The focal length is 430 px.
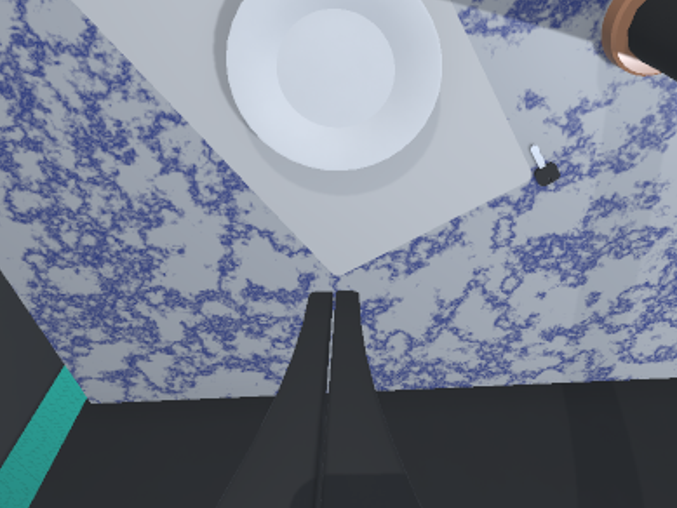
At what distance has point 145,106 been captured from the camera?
414 millimetres

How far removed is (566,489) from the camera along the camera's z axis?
58.8 cm

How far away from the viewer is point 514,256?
0.529 meters

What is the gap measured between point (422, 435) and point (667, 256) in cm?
41.8

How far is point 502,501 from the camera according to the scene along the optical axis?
1.919ft

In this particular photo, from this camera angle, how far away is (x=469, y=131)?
0.420 meters

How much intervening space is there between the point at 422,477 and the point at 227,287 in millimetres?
370

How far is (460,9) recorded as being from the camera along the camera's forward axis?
0.347m

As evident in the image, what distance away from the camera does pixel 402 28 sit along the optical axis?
349 mm

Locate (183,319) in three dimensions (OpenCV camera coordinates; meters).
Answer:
(-0.205, 0.084, 0.610)

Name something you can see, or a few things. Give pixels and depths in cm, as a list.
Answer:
- key [543, 169]: 44.3 cm
- plate [335, 61]: 37.6 cm

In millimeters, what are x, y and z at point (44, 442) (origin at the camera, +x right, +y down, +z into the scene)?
(-1291, 821, 2115)

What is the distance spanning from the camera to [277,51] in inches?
14.62
